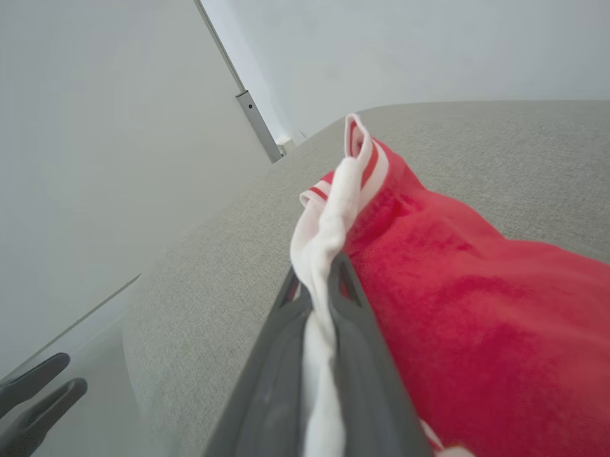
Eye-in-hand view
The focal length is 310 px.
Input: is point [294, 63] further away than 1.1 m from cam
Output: no
